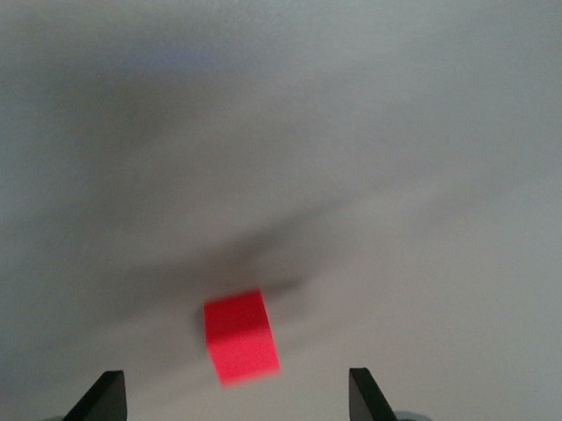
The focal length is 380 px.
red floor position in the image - not visible
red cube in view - yep
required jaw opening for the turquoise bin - not in this picture
